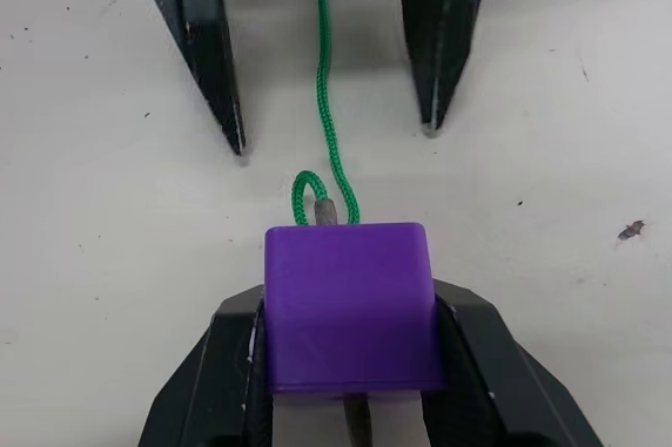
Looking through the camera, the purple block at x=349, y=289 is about 7.8 cm away.
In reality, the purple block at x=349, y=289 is 2.9 cm wide.
